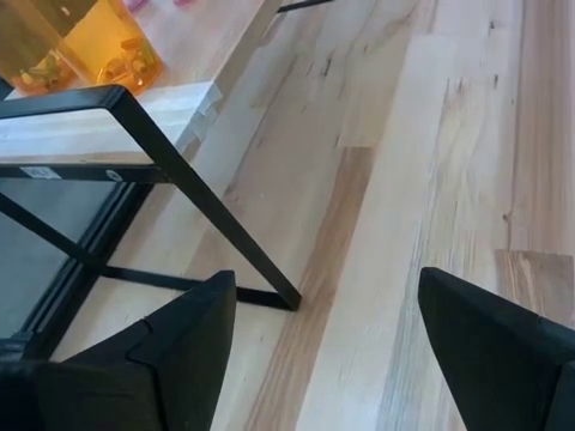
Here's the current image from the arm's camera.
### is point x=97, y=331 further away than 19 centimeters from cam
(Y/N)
Y

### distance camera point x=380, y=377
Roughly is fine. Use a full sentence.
From the lens, point x=380, y=377 is about 22 centimeters away.

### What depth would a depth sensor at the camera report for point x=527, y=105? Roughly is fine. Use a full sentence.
Measured from the camera, point x=527, y=105 is 28 centimeters away.

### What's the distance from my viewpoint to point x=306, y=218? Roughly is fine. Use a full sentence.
From where the picture was taken, point x=306, y=218 is about 30 centimeters away.

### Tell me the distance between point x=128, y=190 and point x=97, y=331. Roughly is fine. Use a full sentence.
The Euclidean distance from point x=128, y=190 to point x=97, y=331 measures 14 centimeters.

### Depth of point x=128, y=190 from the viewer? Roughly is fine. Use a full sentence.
The estimated depth of point x=128, y=190 from the camera is 38 centimeters.

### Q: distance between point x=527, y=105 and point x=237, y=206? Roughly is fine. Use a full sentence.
The distance separating point x=527, y=105 and point x=237, y=206 is roughly 24 centimeters.

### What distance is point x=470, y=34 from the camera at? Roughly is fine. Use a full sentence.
The photo places point x=470, y=34 at a depth of 35 centimeters.

